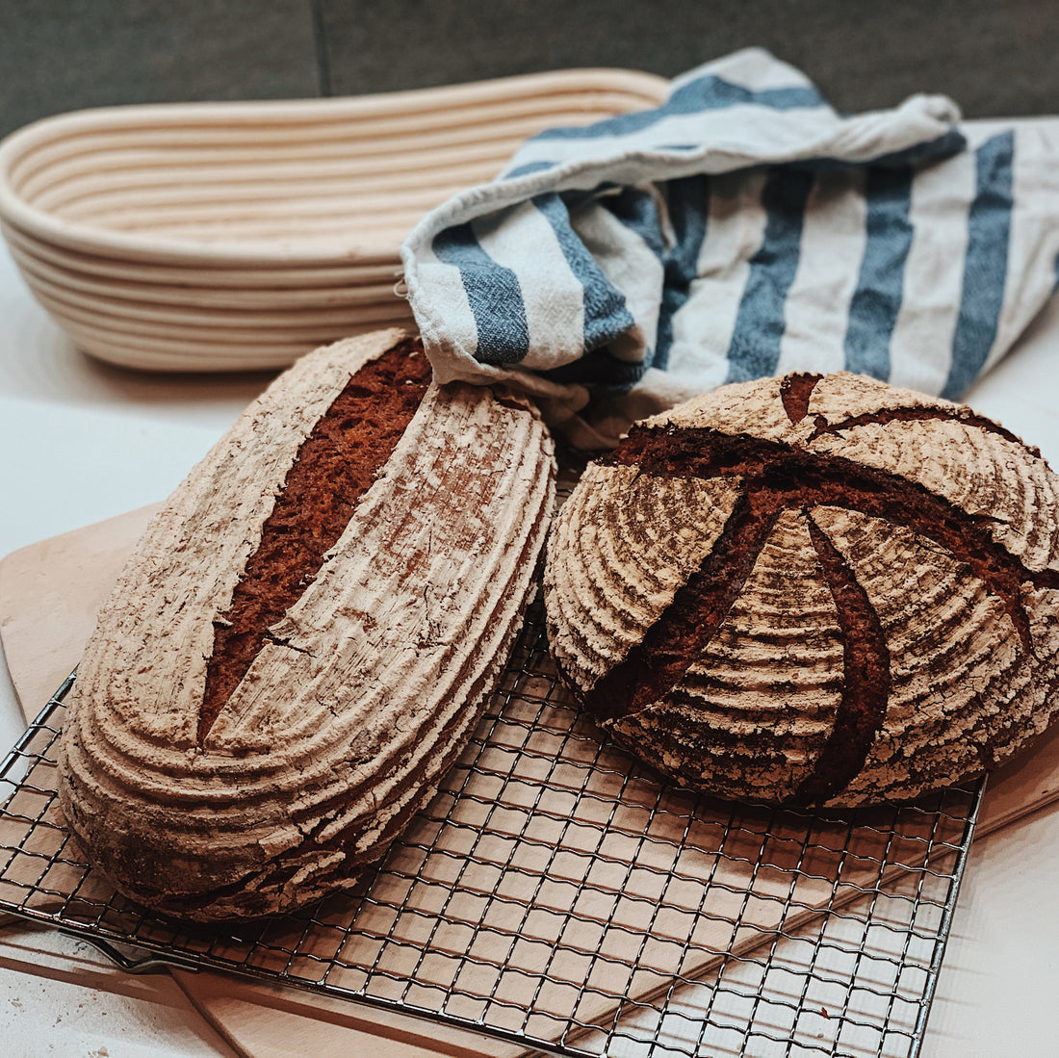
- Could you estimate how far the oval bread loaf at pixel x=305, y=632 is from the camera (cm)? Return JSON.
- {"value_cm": 63}
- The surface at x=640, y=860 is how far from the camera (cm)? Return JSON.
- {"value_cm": 65}
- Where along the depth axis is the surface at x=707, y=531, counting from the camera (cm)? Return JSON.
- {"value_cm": 65}
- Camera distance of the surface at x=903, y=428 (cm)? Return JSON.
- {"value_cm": 67}
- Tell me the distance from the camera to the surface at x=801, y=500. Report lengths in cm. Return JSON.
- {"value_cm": 65}
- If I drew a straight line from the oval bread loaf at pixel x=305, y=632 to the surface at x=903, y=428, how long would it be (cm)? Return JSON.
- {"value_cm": 25}
